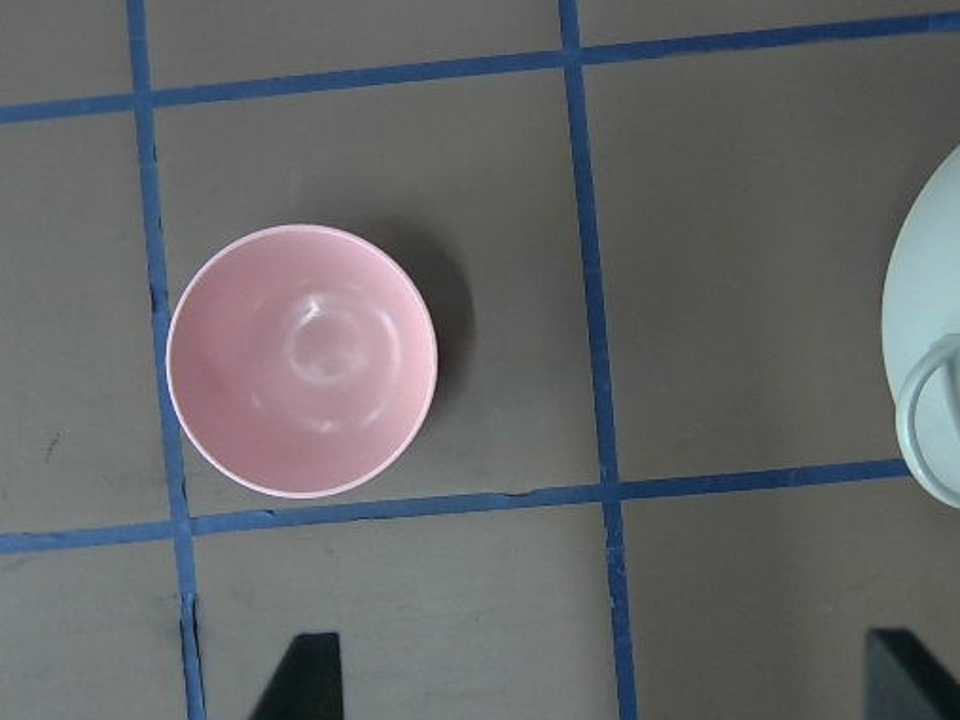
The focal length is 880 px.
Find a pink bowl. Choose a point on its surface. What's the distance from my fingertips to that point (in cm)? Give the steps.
Where the fingertips would meet: pixel (597, 653), depth ≈ 16.0 cm
Pink bowl: pixel (303, 340), depth ≈ 48.0 cm
Ahead = object depth - fingertip depth = 48.0 - 16.0 = 32.0 cm
Right of the fingertips ≈ -13.7 cm
Down from the fingertips ≈ -5.5 cm
Straight-line distance = √(ahead² + right² + down²) = √(32.0² + (-13.7)² + (-5.5)²) = 35.2 cm
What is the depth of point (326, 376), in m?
0.480
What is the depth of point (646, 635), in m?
0.481
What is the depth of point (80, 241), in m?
0.491
